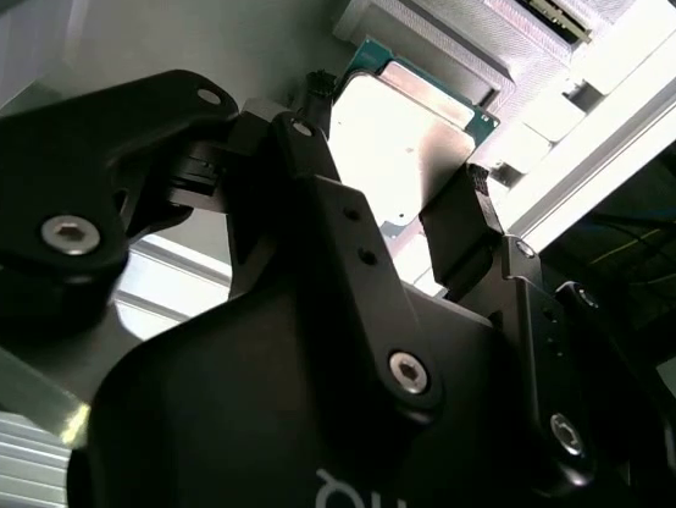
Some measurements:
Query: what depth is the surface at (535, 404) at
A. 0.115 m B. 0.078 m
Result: B. 0.078 m
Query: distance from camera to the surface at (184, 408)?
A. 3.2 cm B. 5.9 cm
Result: B. 5.9 cm
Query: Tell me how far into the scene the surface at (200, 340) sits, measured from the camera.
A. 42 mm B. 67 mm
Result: B. 67 mm
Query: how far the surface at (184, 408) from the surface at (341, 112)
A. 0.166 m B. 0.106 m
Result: B. 0.106 m
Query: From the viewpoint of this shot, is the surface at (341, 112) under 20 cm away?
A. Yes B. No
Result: A. Yes
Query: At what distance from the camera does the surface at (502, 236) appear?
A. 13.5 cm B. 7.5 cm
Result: A. 13.5 cm
